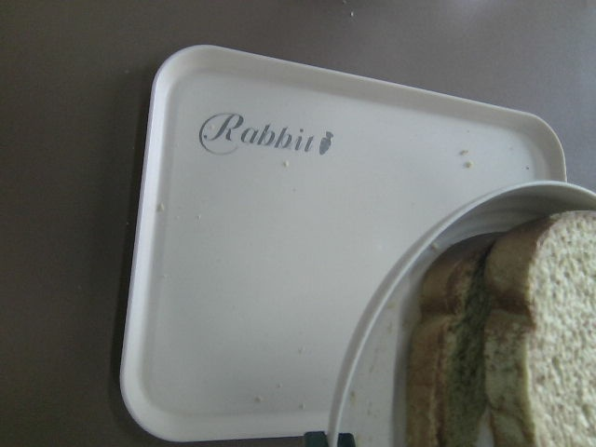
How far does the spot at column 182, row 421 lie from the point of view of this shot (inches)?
Approximately 9.2 inches.
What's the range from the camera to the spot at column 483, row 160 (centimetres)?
Approximately 33.0 centimetres.
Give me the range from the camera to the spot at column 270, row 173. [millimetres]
Approximately 277 millimetres.
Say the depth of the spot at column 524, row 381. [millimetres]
Approximately 152 millimetres.
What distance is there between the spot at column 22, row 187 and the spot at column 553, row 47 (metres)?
Approximately 0.421 metres.
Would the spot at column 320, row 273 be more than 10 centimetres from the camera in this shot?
Yep.
